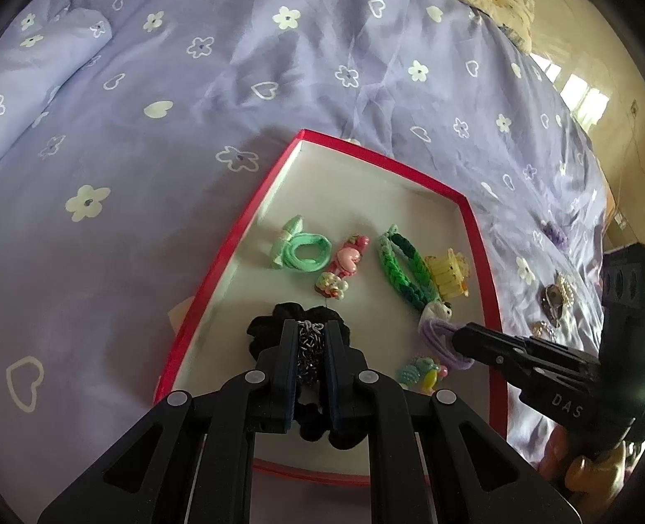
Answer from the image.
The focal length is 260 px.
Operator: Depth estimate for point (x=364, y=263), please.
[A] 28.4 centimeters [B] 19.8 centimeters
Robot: [B]
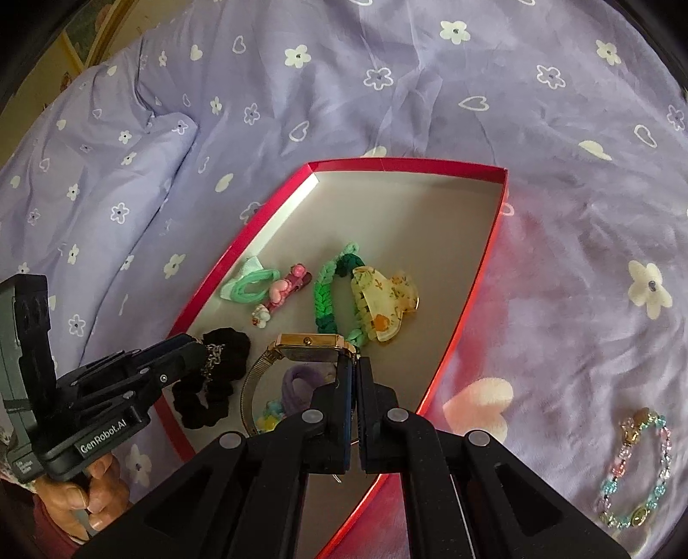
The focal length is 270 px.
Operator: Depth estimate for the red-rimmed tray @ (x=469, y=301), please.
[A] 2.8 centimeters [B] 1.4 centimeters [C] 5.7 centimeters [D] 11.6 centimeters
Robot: [D]
